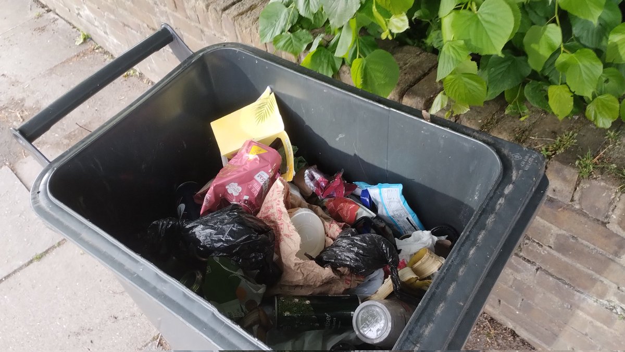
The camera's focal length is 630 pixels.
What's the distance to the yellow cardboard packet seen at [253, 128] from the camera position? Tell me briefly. Maybe 0.991 meters.
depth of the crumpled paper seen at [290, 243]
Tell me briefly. It's 0.873 meters away.
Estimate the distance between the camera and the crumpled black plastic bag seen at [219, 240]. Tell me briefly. It's 0.867 meters away.
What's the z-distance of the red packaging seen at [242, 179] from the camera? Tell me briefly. 0.953 meters or so.
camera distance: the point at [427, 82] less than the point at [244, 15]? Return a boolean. True
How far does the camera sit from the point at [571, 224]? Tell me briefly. The camera is 0.933 meters from the point at [571, 224].
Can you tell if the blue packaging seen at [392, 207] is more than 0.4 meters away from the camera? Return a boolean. True
